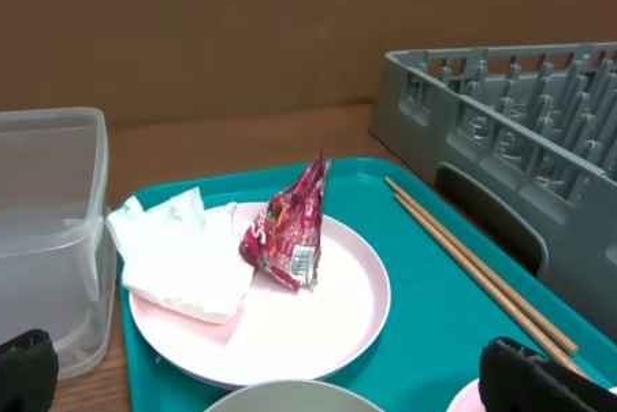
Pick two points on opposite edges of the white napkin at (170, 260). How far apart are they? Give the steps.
Real size ≈ 8.3 cm
Opposite edges: (122, 273), (239, 243)
Size in pixels = √((239 − 122)² + (273 − 243)²) = 121 px
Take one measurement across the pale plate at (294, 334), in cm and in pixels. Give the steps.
Real size ≈ 16.7 cm
Opposite edges: (169, 359), (386, 271)
Size in pixels = √((386 − 169)² + (359 − 271)²) = 234 px
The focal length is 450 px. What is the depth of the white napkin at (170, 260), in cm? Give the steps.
Distance from the camera = focal length × real size ÷ size in pixels = 450 × 8.3 ÷ 121 = 30.9 cm
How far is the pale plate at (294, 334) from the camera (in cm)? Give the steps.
Distance from the camera = focal length × real size ÷ size in pixels = 450 × 16.7 ÷ 234 = 32.1 cm
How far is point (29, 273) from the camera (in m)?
0.23
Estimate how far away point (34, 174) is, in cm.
37.4
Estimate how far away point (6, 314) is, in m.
0.24
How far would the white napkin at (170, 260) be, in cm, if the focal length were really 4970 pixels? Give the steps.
Distance from the camera = focal length × real size ÷ size in pixels = 4970 × 8.3 ÷ 121 = 340.9 cm
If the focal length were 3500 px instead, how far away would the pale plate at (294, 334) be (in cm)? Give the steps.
Distance from the camera = focal length × real size ÷ size in pixels = 3500 × 16.7 ÷ 234 = 249.8 cm
